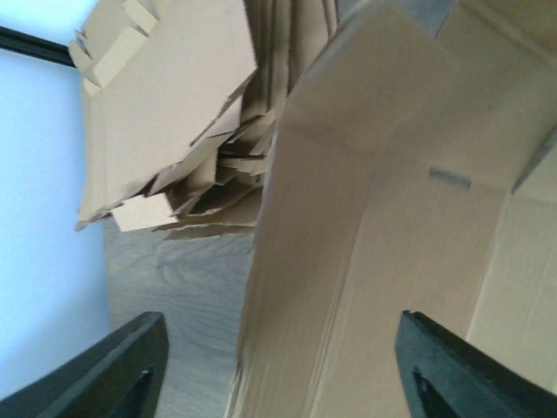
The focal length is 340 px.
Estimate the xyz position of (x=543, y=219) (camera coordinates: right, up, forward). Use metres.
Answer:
(0.147, -0.006, 0.186)

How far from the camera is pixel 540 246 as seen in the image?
0.19 meters

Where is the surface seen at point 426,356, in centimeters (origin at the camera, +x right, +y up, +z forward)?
(3.4, -3.3, 7.6)

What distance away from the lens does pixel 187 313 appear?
45.3cm

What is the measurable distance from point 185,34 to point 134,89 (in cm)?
12.5

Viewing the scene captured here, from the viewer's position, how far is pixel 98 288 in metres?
0.69

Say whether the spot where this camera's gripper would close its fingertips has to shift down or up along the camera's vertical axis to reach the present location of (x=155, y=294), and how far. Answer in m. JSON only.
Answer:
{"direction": "down", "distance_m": 0.095}

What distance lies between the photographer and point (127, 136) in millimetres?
439

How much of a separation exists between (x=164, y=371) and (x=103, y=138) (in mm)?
477

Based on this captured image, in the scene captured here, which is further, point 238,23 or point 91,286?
point 91,286

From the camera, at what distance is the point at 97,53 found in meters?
0.59

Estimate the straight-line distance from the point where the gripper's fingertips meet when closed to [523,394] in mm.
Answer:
56

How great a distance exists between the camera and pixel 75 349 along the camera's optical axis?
25.43 inches

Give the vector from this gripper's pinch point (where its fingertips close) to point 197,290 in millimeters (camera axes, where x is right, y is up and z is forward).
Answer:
(-104, -71, 342)

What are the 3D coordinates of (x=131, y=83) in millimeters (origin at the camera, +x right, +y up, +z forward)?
(-193, 167, 448)

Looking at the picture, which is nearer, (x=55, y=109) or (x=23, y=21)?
(x=23, y=21)

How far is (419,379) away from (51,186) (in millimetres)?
747

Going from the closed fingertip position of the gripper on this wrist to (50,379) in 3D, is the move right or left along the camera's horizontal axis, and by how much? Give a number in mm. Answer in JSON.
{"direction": "left", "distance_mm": 40}

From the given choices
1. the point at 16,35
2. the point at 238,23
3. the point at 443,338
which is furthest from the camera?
the point at 16,35

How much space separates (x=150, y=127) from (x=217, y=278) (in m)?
0.20

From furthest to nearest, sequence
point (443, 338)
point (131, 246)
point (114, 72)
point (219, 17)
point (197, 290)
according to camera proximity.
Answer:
point (131, 246)
point (114, 72)
point (197, 290)
point (219, 17)
point (443, 338)

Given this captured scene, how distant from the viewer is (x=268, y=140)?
0.32 meters

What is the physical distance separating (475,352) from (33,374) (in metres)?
0.76

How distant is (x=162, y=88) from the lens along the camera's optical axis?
1.275 ft

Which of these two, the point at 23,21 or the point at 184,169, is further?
the point at 23,21

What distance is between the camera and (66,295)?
0.65 meters

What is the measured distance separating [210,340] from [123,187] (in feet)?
0.72
